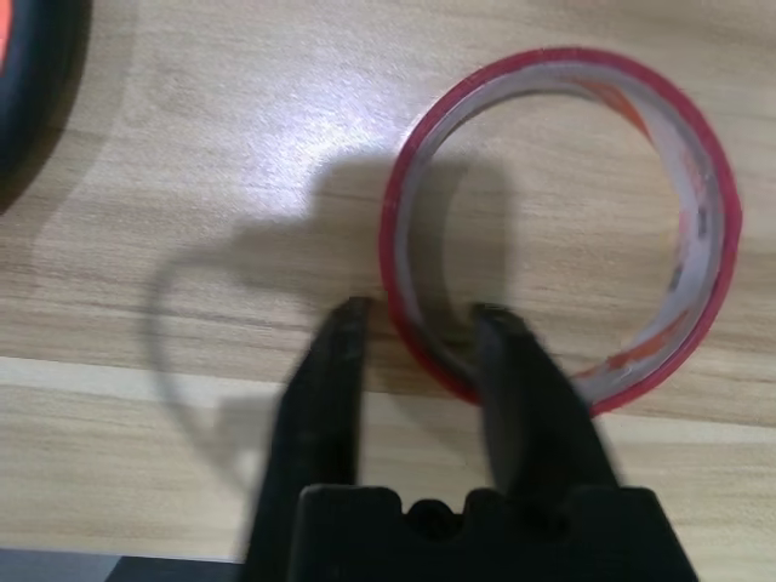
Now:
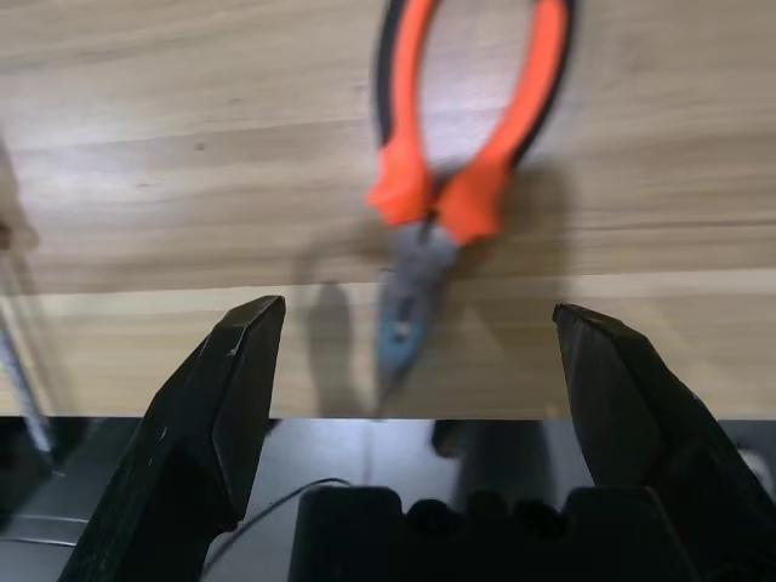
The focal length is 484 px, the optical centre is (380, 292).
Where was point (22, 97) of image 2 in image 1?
out of view
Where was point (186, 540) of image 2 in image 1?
on the gripper
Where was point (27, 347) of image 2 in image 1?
out of view
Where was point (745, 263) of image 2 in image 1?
hidden
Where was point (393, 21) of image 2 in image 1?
out of view
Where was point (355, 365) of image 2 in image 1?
out of view
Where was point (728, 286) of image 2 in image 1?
hidden
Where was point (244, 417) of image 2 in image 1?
on the gripper
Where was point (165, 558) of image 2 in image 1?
on the gripper
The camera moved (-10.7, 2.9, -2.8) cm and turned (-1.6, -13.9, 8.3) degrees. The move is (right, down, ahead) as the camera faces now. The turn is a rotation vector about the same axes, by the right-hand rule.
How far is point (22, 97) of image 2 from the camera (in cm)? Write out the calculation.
In image 1: out of view, so can't triangulate
Depth ≈ 18.6 cm
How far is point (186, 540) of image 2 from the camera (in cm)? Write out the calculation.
In image 1: it moves with the camera, so can't triangulate
Depth ≈ 7.6 cm
